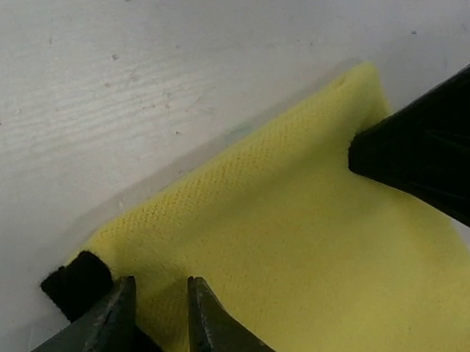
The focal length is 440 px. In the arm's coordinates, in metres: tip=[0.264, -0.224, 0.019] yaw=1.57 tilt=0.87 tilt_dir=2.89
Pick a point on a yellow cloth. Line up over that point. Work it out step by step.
Yellow cloth: at (350, 275)
Where the gripper would land: (158, 282)
Gap right in the picture ≈ 0.079 m
Gap up in the picture ≈ -0.001 m
Picture right, in the arm's axes = (cos(yaw), sin(yaw)) = (cos(1.57), sin(1.57)) = (0.001, 1.000)
Picture up, in the arm's axes = (-sin(yaw), cos(yaw)) = (-1.000, 0.001)
Move = gap right * picture right + gap up * picture up = 0.079 * (0.001, 1.000) + (-0.001) * (-1.000, 0.001) = (0.001, 0.079) m
New position = tip + move = (0.264, -0.224) + (0.001, 0.079) = (0.265, -0.145) m
Distance to move = sqrt(0.001^2 + 0.079^2) = 0.079 m
Lined up already (within 0.02 m)? 0.079 >= 0.02, so no
